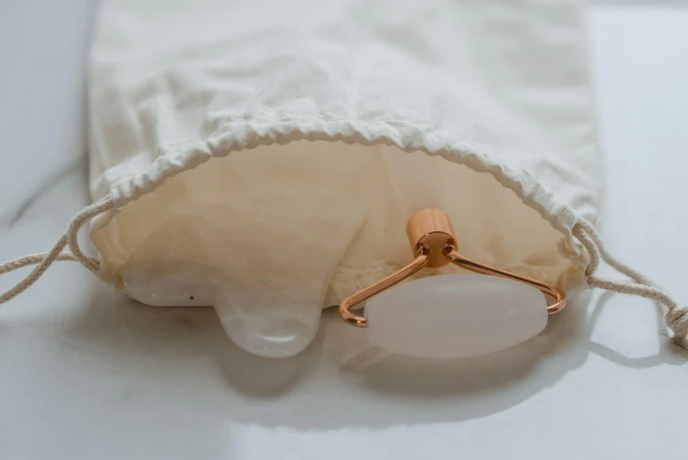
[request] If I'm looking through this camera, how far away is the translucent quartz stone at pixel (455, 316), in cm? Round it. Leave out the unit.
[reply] 23
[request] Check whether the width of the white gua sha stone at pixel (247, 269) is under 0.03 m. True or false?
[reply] False
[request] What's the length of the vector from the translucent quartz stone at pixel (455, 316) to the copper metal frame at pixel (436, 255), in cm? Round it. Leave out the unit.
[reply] 2
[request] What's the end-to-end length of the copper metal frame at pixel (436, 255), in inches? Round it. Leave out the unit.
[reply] 2
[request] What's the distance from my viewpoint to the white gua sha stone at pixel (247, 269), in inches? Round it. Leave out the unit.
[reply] 10
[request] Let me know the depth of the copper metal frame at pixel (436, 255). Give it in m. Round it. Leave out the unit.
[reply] 0.24
